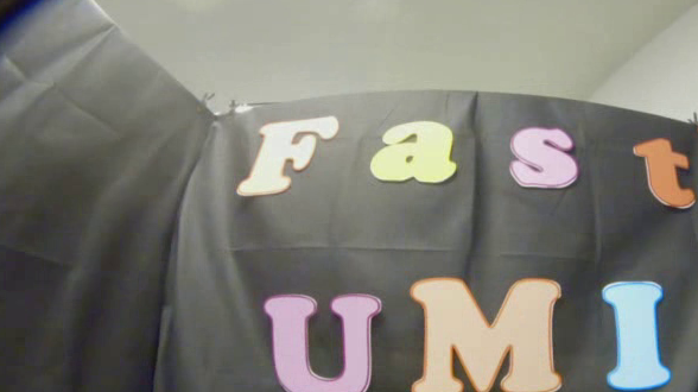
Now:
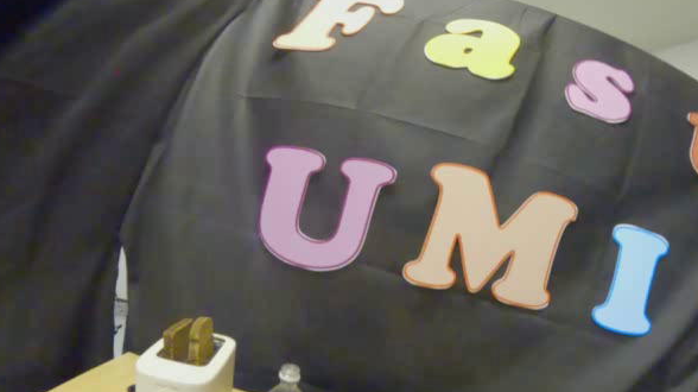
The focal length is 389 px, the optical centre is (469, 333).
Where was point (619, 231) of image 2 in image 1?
[607, 291]
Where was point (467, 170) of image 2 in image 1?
[443, 281]
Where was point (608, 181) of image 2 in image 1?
[580, 247]
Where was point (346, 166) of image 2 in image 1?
[335, 305]
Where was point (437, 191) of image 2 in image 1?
[422, 309]
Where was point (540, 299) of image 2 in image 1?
[551, 383]
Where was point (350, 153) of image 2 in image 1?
[336, 292]
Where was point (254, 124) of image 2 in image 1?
[244, 277]
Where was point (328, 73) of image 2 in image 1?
[294, 214]
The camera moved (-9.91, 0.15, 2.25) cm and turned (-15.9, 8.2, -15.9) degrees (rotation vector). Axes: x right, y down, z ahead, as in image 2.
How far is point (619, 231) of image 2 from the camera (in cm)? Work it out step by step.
Match in image 1: (607, 291)
Lens distortion: too large to triangulate
Estimated depth ≈ 83.1 cm
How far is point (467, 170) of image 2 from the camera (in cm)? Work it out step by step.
Match in image 1: (443, 281)
Lens distortion: too large to triangulate
Estimated depth ≈ 75.8 cm
